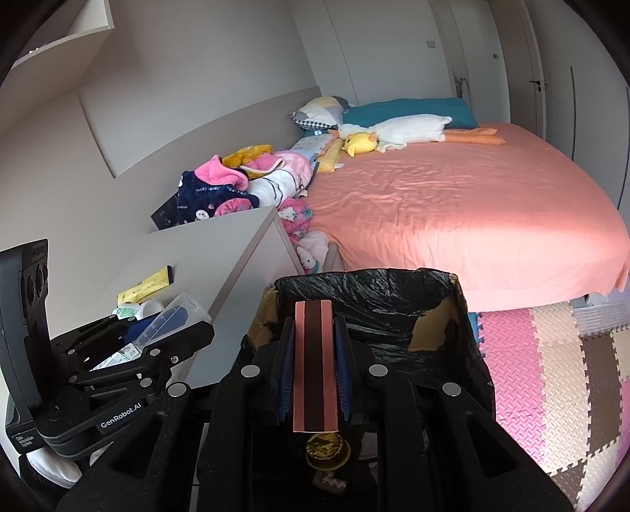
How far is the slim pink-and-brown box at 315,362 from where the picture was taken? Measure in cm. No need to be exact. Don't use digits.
ten centimetres
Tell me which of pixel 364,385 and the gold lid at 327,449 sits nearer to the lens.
pixel 364,385
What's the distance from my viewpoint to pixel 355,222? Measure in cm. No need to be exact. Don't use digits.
eighty-three centimetres
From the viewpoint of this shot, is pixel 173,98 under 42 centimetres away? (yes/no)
no
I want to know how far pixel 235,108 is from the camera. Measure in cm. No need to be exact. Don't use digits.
one hundred two centimetres
